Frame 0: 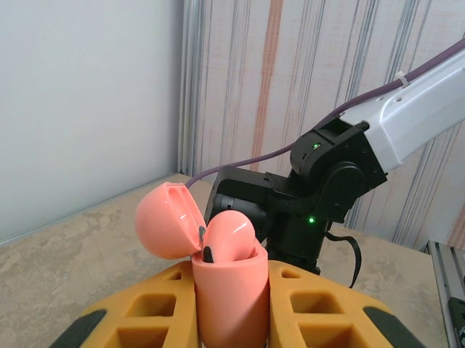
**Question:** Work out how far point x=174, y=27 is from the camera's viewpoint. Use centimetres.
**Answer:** 85.2

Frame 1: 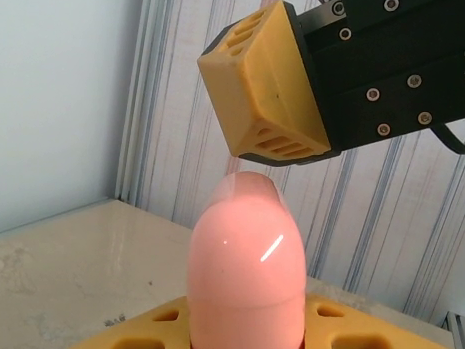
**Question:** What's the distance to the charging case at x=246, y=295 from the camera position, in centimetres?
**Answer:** 6.1

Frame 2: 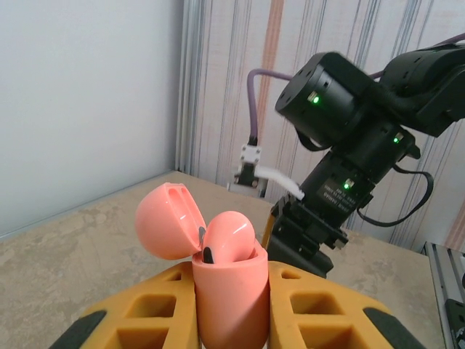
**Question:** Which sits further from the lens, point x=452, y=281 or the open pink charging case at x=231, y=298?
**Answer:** point x=452, y=281

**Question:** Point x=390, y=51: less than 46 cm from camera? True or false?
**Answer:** False.

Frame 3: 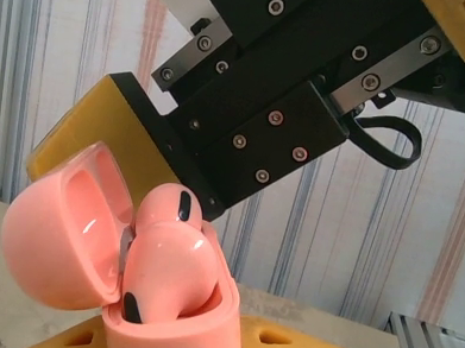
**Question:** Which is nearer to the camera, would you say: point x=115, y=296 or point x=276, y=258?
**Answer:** point x=115, y=296

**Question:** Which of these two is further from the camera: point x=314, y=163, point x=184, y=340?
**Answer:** point x=314, y=163

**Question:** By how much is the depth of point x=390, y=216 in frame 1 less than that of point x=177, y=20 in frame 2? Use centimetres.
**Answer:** 13.9

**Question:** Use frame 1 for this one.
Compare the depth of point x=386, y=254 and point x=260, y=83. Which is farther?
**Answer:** point x=386, y=254

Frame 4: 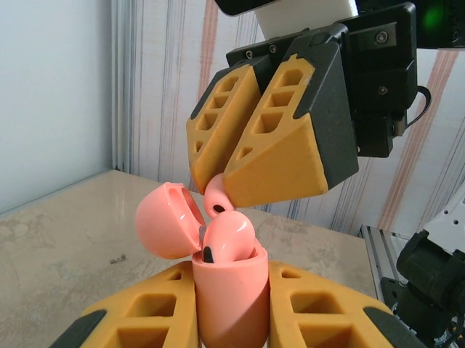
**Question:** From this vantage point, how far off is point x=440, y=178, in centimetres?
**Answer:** 64.0

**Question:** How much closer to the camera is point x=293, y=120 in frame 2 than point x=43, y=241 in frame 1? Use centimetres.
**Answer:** 39.7

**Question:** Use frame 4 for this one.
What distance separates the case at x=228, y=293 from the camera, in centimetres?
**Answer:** 6.9

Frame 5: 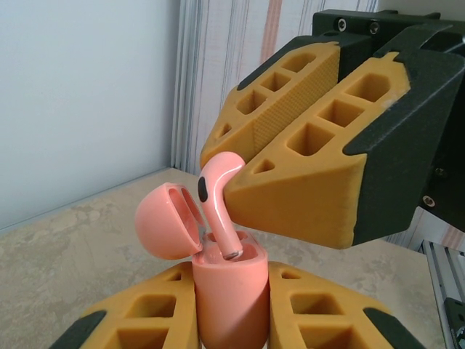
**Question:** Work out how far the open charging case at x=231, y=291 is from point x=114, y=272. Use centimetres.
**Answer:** 44.4

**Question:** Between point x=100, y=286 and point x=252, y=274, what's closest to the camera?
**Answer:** point x=252, y=274

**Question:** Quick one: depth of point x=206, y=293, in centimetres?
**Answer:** 7.1

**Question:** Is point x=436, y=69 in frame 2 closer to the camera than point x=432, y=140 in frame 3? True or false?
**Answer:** True.

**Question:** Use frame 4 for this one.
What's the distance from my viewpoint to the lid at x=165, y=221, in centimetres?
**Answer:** 7.1

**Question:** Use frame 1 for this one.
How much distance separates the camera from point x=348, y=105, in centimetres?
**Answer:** 15.9

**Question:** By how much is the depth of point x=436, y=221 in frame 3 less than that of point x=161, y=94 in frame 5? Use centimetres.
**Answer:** 17.6

